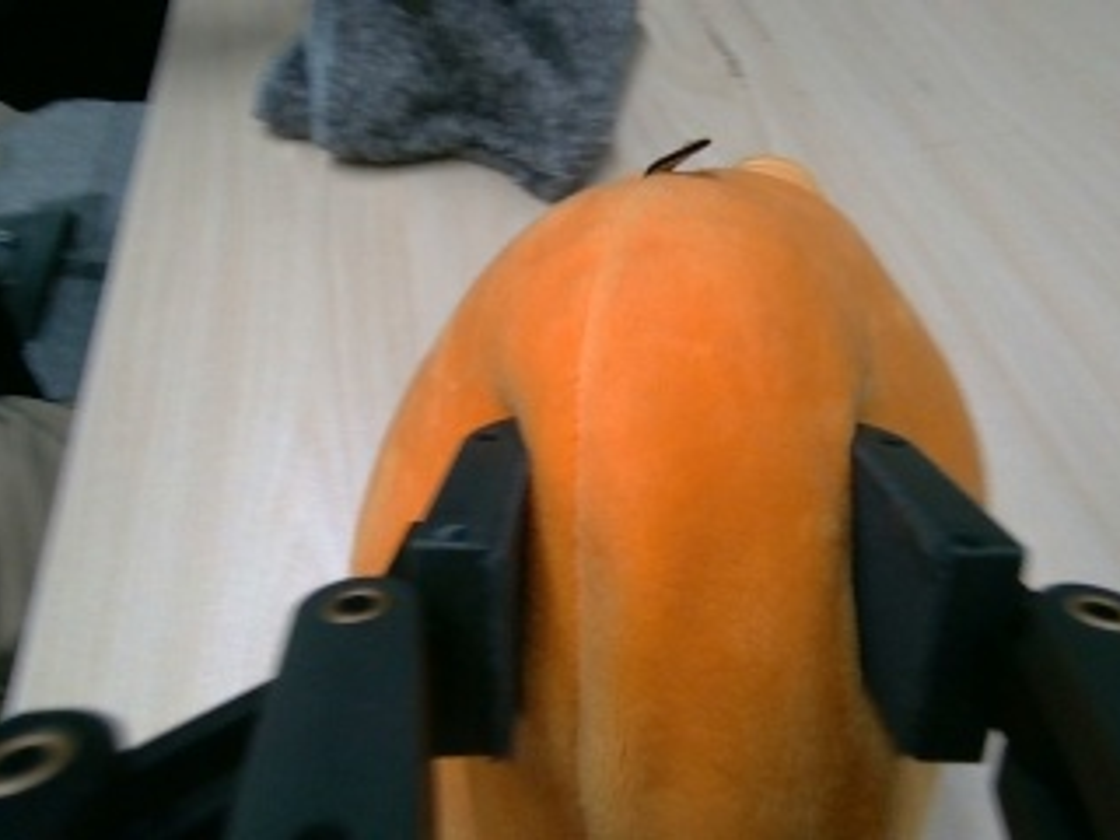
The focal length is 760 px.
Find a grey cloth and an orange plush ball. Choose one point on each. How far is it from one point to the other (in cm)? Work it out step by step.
Grey cloth: pixel (421, 78), depth: about 29.1 cm
Orange plush ball: pixel (684, 330), depth: about 8.3 cm
Gap across the image: about 14.5 cm
Depth gap = 29.1 - 8.3 = 20.8 cm
Total distance = sqrt(gap across the image^2 + depth gap^2) = sqrt(14.5^2 + 20.8^2) = 25.4 cm
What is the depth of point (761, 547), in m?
0.079
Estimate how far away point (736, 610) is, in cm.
7.8
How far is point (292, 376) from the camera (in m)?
0.244
